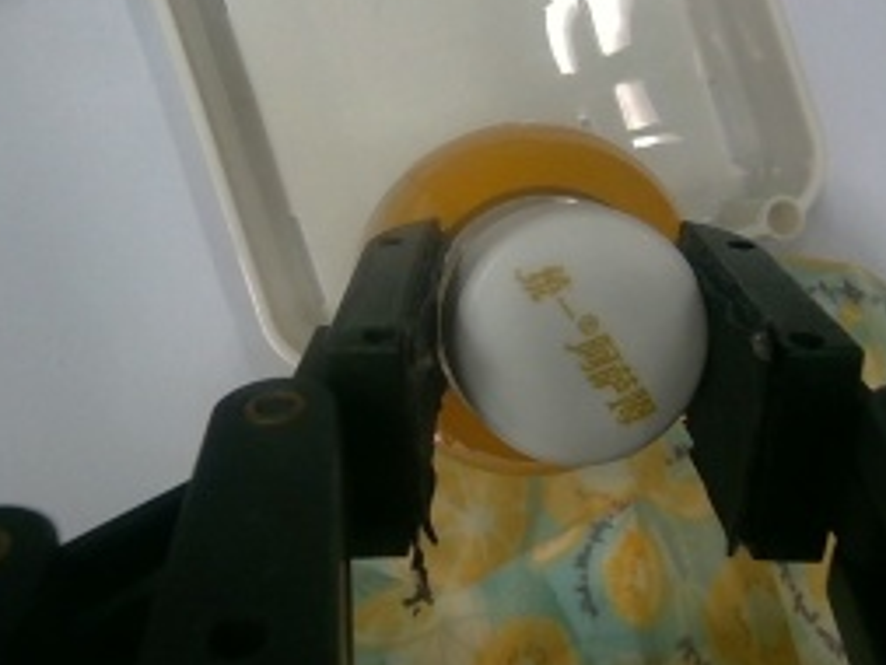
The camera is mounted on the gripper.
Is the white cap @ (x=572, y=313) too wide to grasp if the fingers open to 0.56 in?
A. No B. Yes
B. Yes
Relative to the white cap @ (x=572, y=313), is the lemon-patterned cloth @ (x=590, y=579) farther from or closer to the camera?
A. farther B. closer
A. farther
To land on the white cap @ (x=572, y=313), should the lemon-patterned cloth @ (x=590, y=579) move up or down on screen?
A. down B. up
B. up
